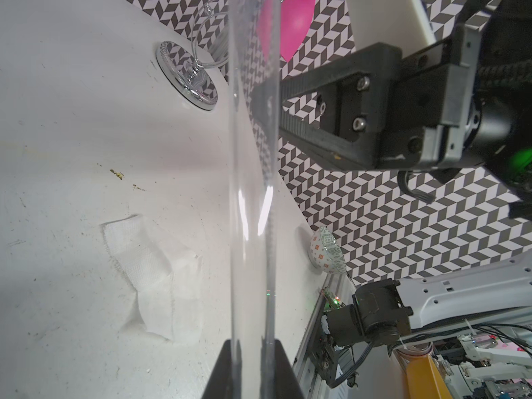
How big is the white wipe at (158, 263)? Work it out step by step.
Actual size ≈ 14.6 cm
Edge pixels: (135, 215), (196, 341)
Size in pixels = √((196 - 135)² + (341 - 215)²) = 140 px
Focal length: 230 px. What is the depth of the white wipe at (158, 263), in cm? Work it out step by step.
Distance from the camera = focal length × actual size / size in pixels = 230 × 14.6 / 140 = 24.0 cm
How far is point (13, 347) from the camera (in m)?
0.147
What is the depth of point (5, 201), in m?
0.178
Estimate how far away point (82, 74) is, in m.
0.294
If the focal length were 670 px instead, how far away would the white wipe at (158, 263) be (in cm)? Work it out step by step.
Distance from the camera = focal length × actual size / size in pixels = 670 × 14.6 / 140 = 69.9 cm
